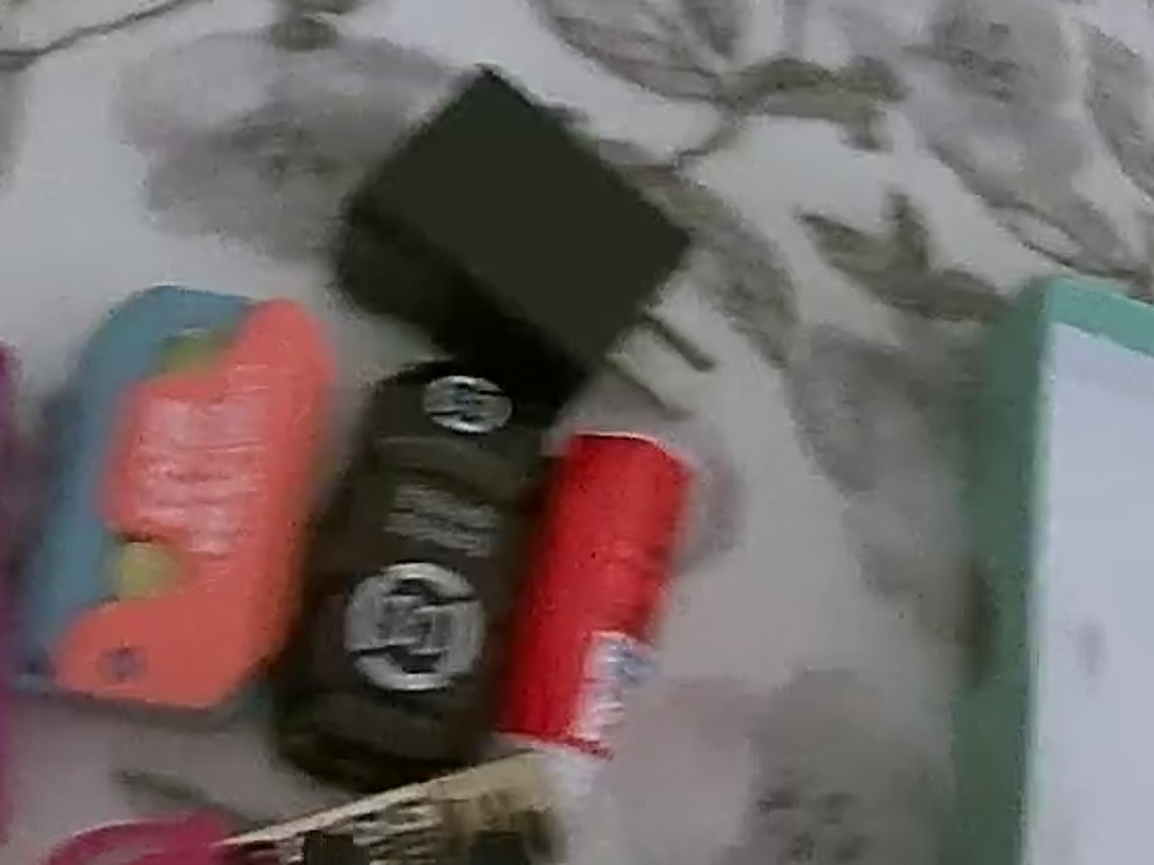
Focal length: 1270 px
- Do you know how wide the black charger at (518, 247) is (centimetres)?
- It measures about 5.0 centimetres.
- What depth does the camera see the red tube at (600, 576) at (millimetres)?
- About 195 millimetres.
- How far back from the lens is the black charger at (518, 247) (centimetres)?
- Approximately 20.6 centimetres.
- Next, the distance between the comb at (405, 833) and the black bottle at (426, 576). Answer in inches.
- It comes to 1.5 inches.
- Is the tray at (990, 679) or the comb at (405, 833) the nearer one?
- It's the comb.
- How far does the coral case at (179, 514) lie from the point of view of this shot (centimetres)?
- About 18.9 centimetres.
